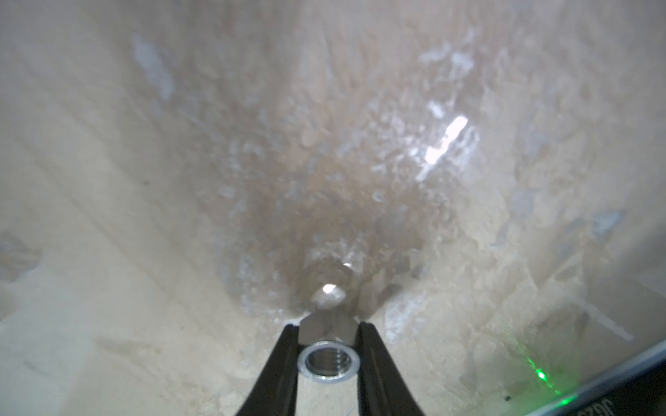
The small nut near x=329, y=324: how wide?
=> Looks like 1.3 centimetres.
I'd like the real length of the small nut near x=329, y=324, please.
=> It's 2.2 centimetres long.
